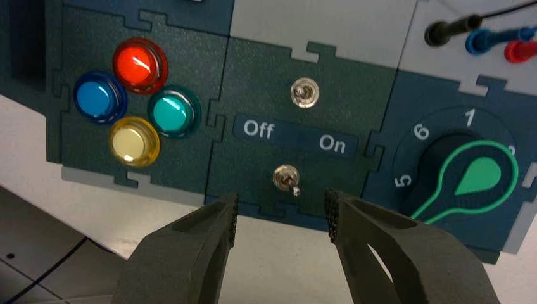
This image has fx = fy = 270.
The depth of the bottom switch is 16.8 centimetres.
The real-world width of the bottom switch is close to 1.7 centimetres.
